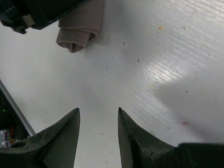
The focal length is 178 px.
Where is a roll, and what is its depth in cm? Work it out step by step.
Location: (80, 26)
Edge pixels: (59, 45), (104, 5)
Size in pixels = √((104 − 59)² + (45 − 5)²) = 60 px
Actual size ≈ 7.3 cm
Distance = focal length × actual size ÷ size in pixels = 178 × 7.3 ÷ 60 = 21.7 cm
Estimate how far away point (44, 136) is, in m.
0.088
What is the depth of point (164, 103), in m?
0.177
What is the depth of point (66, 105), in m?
0.297
